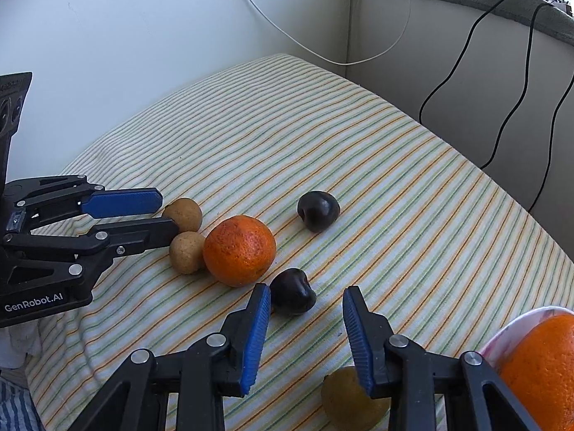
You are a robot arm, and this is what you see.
gripper aperture needed for the fruit at (240, 248)?
Answer:
About 3.7 cm
Tell me the distance from the viewpoint to the white plate at (501, 345).
Answer:
About 8.5 cm
What depth would a depth sensor at the camera report for the fruit at (240, 248)?
Answer:
About 12.0 cm
